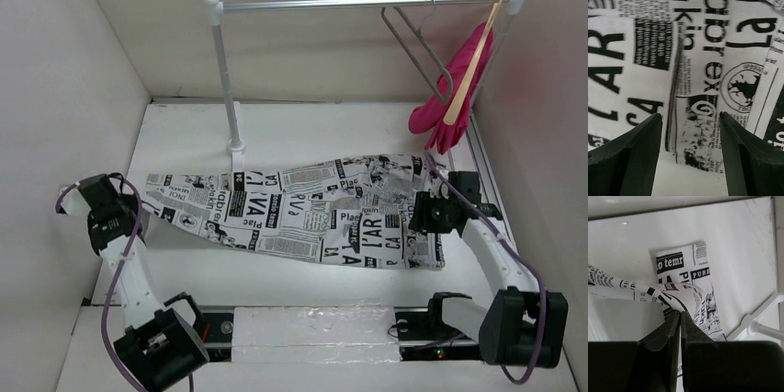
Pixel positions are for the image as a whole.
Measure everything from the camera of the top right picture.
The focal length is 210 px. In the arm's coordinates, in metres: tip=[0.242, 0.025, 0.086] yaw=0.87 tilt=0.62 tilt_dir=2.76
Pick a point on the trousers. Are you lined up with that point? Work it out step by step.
Trousers: pixel (686, 40)
Spot straight below the gripper: (704, 94)
Offset right in the picture ≈ -0.013 m
Offset up in the picture ≈ 0.050 m
Picture right, in the arm's axes = (cos(yaw), sin(yaw)) = (cos(0.87), sin(0.87)) = (0.645, 0.764)
Picture up, in the arm's axes = (-sin(yaw), cos(yaw)) = (-0.764, 0.645)
Move = offset right × picture right + offset up × picture up = -0.013 × (0.645, 0.764) + 0.050 × (-0.764, 0.645) = (-0.047, 0.022) m
New position = tip + move = (0.242, 0.025) + (-0.047, 0.022) = (0.195, 0.047) m
Distance to move = √((-0.047)² + 0.022²) = 0.052 m
Lined up (within 0.02 m)? 0.052 ≥ 0.02, so no
